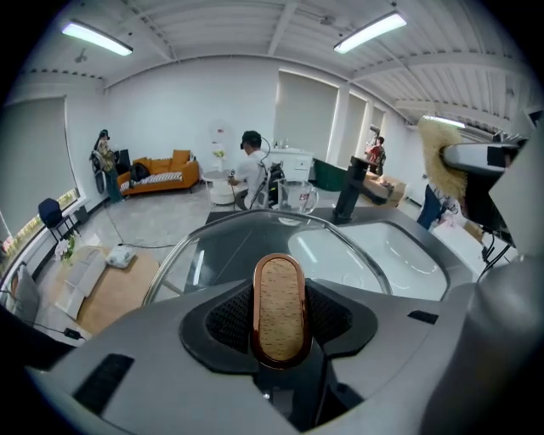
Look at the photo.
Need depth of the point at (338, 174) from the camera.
2.682 m
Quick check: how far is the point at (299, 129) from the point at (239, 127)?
1.316 m
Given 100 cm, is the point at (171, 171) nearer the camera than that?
no
